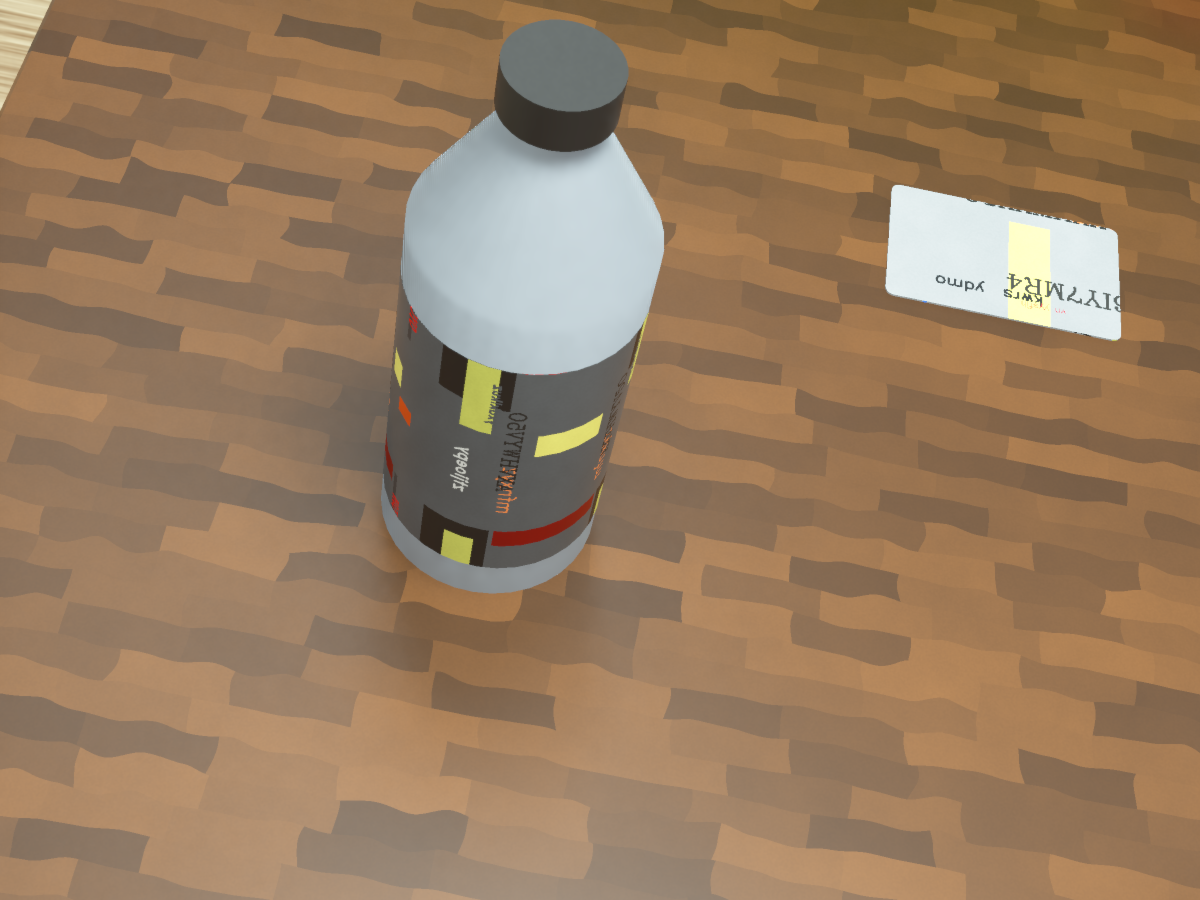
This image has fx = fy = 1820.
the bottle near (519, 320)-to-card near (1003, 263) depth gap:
8 inches
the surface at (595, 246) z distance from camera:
17 inches
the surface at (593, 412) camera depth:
19 inches
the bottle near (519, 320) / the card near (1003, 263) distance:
11 inches
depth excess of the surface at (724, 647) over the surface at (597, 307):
4 inches
